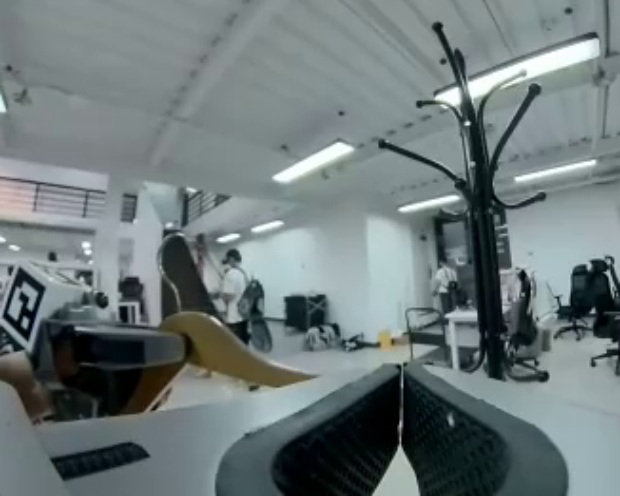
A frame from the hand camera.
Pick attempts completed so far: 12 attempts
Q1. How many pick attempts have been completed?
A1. 12 pick attempts have been completed.

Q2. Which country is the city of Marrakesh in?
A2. Morocco

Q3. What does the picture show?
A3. A wrist or gripper camera's view of a bright white indoor workspace with dark gripper fingers in front, furniture, and people in the background.

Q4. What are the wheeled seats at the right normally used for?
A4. Sitting at a desk

Q5. Depth to the rack at (480,217), please.
A5. 48 centimetres

Q6. What's the range from the camera to the point at (166,143)?
A6. 307 centimetres

Q7. The point at (394,137) is how far from the camera?
A7. 304 centimetres

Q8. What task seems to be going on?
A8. Unclear; the gripper appears closed and empty

